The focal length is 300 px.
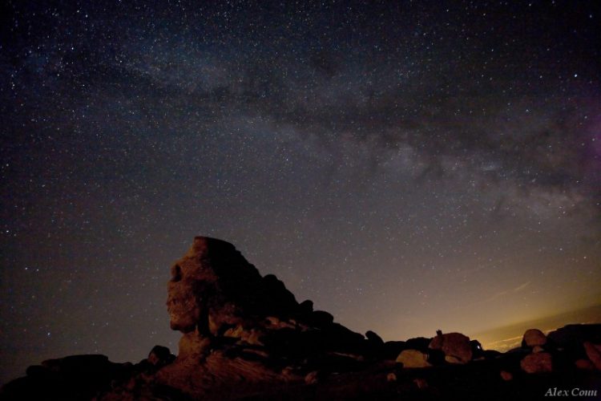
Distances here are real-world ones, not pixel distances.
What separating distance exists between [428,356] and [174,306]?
1833 centimetres

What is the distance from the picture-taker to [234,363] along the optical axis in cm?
1770

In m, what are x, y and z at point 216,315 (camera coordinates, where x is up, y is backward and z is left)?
(-8.55, -22.50, 6.22)

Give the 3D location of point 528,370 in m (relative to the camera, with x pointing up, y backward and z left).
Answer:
(-7.56, -13.51, -10.17)

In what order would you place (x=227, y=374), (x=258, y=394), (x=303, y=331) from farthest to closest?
(x=303, y=331)
(x=227, y=374)
(x=258, y=394)

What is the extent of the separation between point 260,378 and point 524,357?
13468 mm

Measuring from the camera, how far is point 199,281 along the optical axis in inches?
958

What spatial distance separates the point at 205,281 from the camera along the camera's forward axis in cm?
2438

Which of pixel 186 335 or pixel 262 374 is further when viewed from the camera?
pixel 186 335

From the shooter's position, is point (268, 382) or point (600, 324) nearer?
point (268, 382)

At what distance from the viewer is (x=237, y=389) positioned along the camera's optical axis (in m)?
15.6

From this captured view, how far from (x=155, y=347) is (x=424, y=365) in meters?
19.5

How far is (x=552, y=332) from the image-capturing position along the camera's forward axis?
2328 cm

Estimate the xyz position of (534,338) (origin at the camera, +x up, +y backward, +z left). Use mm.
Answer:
(-8718, -19203, -14818)

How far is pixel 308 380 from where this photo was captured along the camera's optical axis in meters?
15.5

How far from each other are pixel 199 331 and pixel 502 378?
18.6 metres

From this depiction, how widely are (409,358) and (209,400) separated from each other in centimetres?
1093

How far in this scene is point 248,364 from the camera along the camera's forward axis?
17469 mm

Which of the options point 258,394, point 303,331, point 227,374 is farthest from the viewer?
point 303,331

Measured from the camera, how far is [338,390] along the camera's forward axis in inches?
547

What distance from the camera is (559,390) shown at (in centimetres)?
1103

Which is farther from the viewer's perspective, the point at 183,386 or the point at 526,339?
the point at 526,339

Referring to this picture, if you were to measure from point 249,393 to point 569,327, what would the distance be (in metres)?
21.5
